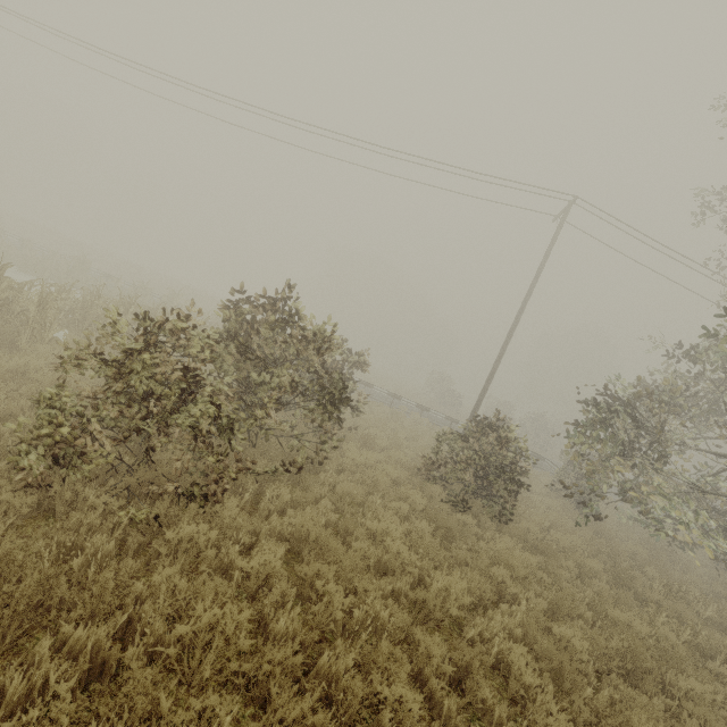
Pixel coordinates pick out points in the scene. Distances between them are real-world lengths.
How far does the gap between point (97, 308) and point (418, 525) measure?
37.3 feet

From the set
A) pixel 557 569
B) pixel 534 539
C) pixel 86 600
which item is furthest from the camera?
pixel 534 539

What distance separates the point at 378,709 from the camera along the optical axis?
3.82 meters

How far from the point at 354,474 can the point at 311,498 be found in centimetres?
298

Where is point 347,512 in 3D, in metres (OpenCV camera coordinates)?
(-0.33, 3.04, 7.39)

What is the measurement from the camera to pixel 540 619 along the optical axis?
6168 millimetres

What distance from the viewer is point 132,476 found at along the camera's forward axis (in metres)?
4.88

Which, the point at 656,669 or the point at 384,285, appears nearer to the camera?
the point at 656,669

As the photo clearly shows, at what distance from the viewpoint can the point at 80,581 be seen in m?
3.84

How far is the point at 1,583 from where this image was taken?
3.21 metres

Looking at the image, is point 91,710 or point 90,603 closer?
point 91,710

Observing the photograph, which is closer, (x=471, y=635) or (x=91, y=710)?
(x=91, y=710)

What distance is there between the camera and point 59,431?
423 cm

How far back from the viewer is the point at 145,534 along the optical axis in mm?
4660

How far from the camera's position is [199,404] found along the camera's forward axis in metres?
4.86

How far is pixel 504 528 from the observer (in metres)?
9.12

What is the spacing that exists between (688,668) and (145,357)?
976cm

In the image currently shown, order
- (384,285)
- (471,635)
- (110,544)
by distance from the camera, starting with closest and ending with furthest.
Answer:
(110,544), (471,635), (384,285)

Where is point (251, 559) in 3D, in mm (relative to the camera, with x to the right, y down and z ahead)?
(-1378, 2413, 4477)

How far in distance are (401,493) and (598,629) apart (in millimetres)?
4293
